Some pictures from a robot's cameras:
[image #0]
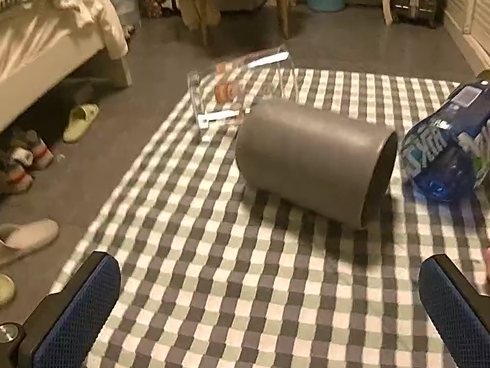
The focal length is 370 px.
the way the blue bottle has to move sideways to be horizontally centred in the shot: left.
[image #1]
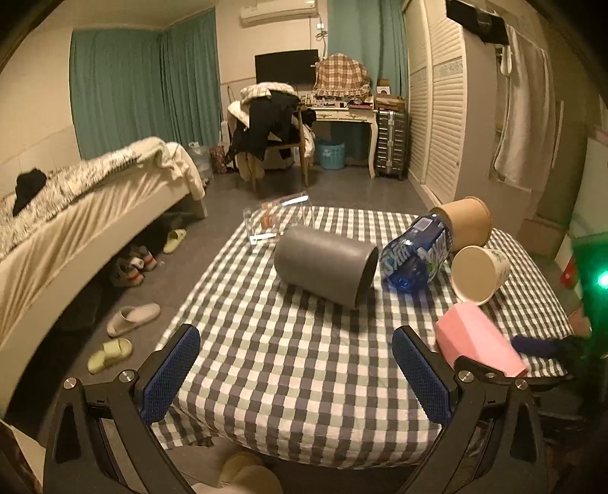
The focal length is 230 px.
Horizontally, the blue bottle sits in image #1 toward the right.
